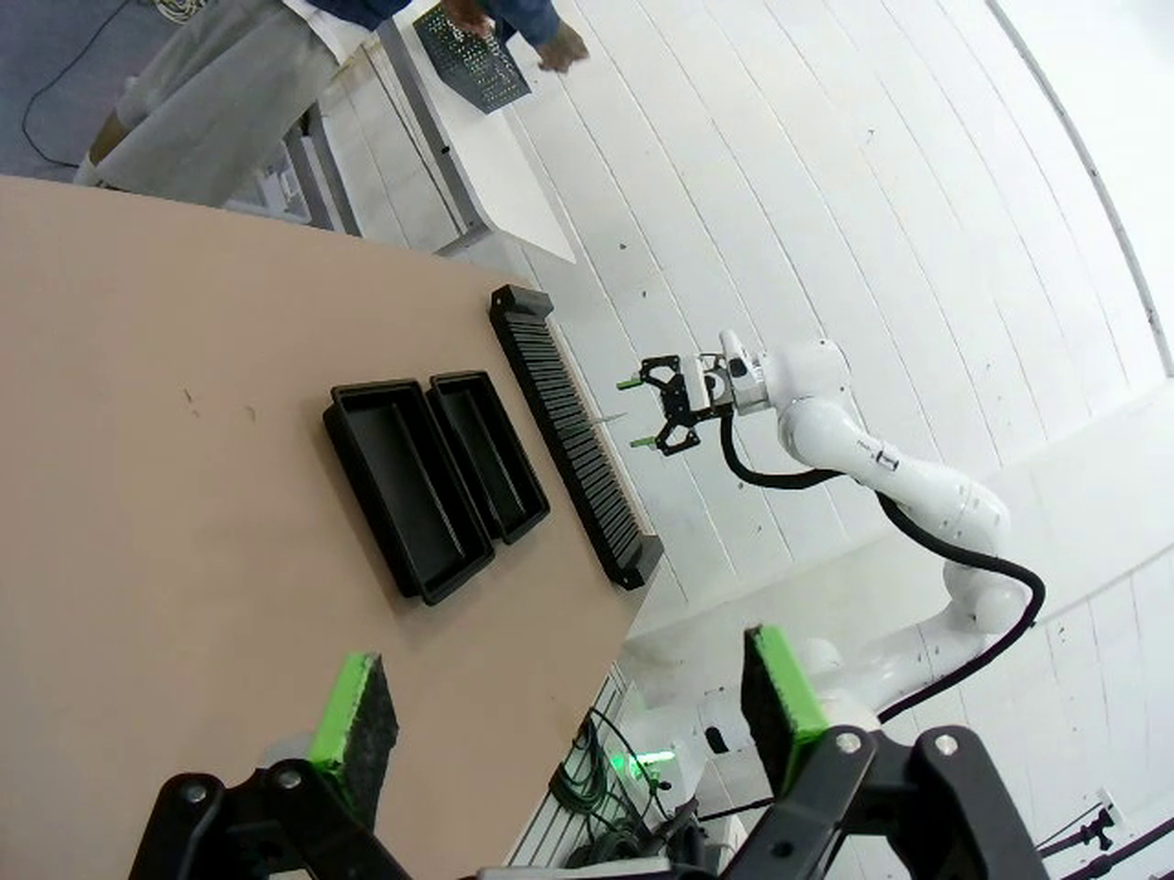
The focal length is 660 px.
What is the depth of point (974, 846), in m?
0.066
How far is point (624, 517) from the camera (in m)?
1.065
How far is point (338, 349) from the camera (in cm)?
57.5
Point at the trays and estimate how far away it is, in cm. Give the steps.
Pixel: (406, 486)
Endpoints: (363, 385), (455, 589)
Span in pixels = √((455 - 363)² + (589 - 385)²) = 224 px
Actual span ≈ 19.2 cm
Distance = focal length × actual span / span in pixels = 660 × 19.2 / 224 = 56.6 cm
